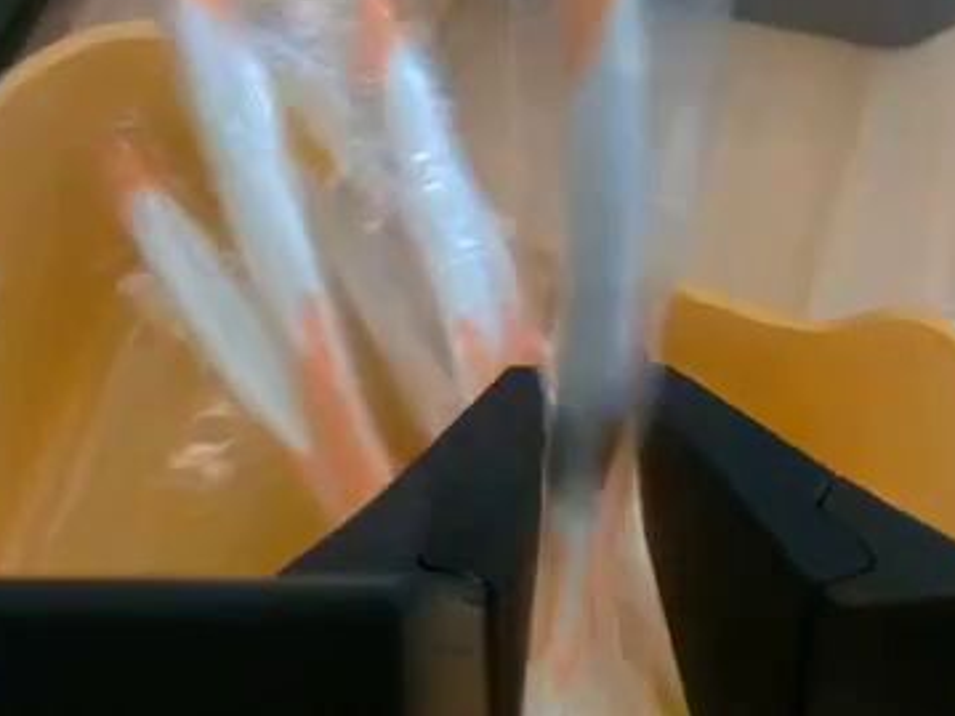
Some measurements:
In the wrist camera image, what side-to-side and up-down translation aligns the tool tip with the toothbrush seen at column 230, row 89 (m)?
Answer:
left 0.057 metres, up 0.033 metres
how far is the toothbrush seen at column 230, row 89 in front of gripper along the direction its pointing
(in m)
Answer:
0.043 metres
